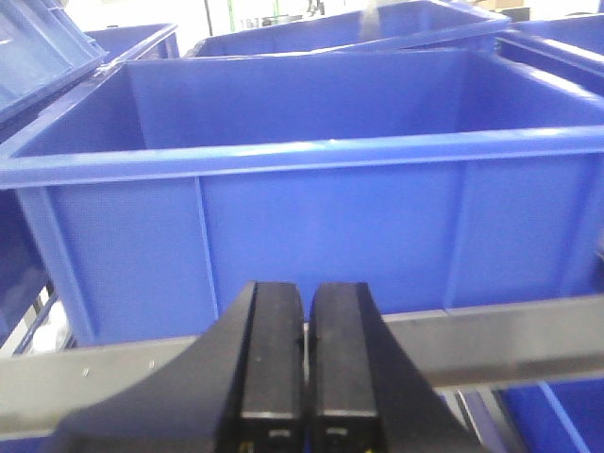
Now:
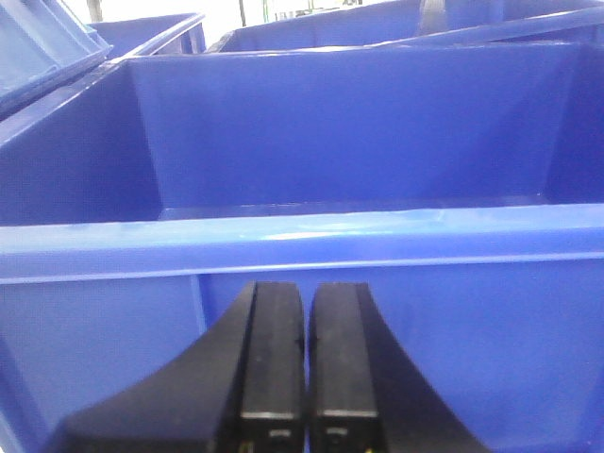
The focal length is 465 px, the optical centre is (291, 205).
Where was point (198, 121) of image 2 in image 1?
[181, 111]
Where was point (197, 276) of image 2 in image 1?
[204, 177]
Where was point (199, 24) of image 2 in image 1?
[173, 33]
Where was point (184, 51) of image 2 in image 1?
[161, 55]
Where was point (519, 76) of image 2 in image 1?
[426, 74]
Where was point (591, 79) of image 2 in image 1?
[475, 74]
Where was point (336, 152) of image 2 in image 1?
[291, 134]
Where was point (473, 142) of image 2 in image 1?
[395, 124]
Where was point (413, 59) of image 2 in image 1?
[347, 61]
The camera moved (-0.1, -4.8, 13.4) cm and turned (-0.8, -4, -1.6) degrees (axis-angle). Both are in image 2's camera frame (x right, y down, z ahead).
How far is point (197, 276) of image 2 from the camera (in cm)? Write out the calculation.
Match in image 1: (204, 177)
Lens distortion: small
Without the rotation = (204, 177) rotated by (0.8, 4, 1.6) degrees = (238, 169)
Disparity in y = 169 - 276 = -107 px
Pixels from centre = 169 - 205 = -36 px
Depth = (focal length * move down - pixels from centre * move ahead) / disparity = (465 * (-4.8) - (-36) * 13.4) / (-107) = (-2232 - (-482.4)) / (-107) = -1749.6 / (-107) = 16.4 cm
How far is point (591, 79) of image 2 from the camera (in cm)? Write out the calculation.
Match in image 1: (475, 74)
Lens distortion: small
Without the rotation = (475, 74) rotated by (0.8, 4, 1.6) degrees = (518, 69)
Disparity in x = 518 - 591 = -73 px
Pixels from centre = 518 - 291 = 227 px
Depth = (focal length * move right - pixels from centre * move ahead) / disparity = (465 * (-0.1) - 227 * 13.4) / (-73) = (-46.5 - 3041.8) / (-73) = -3088.3 / (-73) = 42.3 cm
